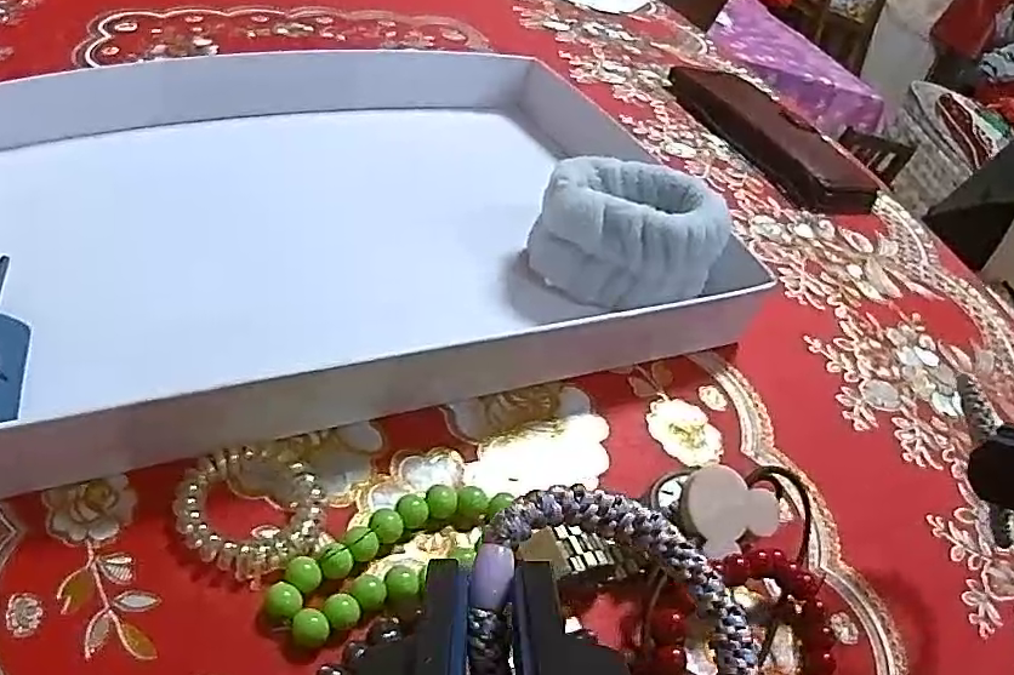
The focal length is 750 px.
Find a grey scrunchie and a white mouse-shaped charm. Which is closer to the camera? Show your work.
Grey scrunchie: at (624, 236), depth ≈ 26.9 cm
White mouse-shaped charm: at (724, 510), depth ≈ 21.1 cm
Depths: 21.1 < 26.9
Closer: white mouse-shaped charm
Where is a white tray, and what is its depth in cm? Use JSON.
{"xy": [246, 247], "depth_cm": 27.0}
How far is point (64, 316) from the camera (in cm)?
22.6
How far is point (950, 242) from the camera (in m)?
1.226
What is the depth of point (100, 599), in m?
0.170
